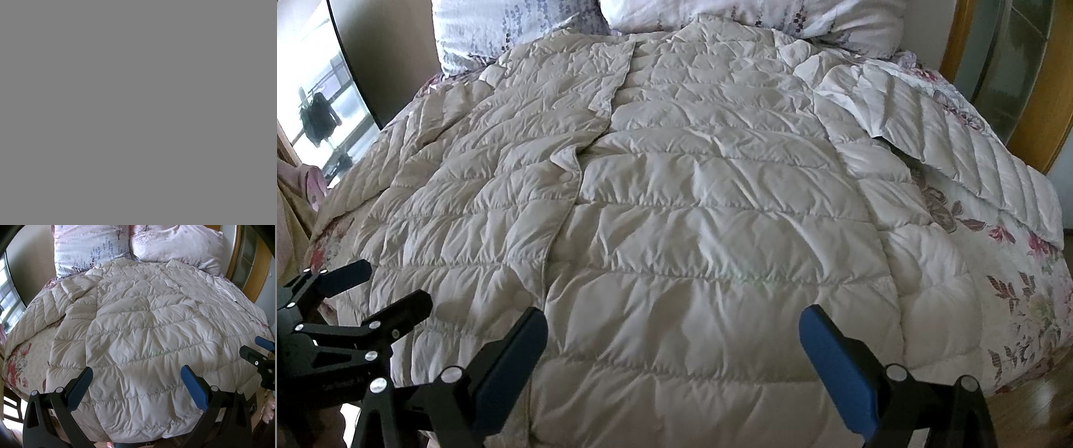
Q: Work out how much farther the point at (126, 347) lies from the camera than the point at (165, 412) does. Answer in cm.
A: 4.4 centimeters
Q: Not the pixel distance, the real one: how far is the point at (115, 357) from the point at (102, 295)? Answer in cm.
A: 16.1 centimeters
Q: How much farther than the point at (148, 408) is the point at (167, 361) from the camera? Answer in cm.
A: 2.4 centimeters
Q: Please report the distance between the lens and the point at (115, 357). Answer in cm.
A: 13.2 centimeters
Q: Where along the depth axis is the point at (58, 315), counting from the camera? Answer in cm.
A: 20.1 centimeters
